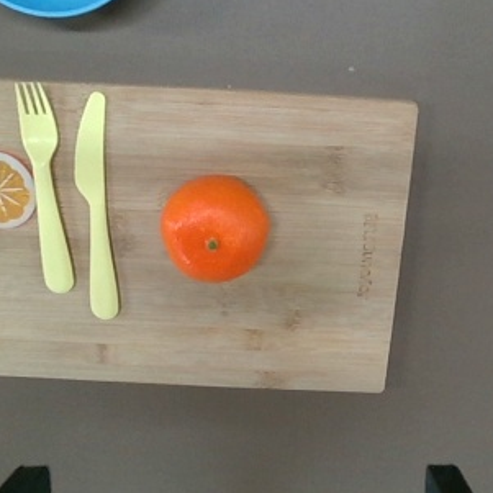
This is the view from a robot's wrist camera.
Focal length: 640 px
(1) What's the actual width across the orange at (215, 217) (centimetres)? Format: JSON
Solution: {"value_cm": 7.4}
(2) Estimate the true distance between the orange at (215, 217) and the cutting board at (302, 323). I need it in centimetres. Format: JSON
Solution: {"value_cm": 13.1}
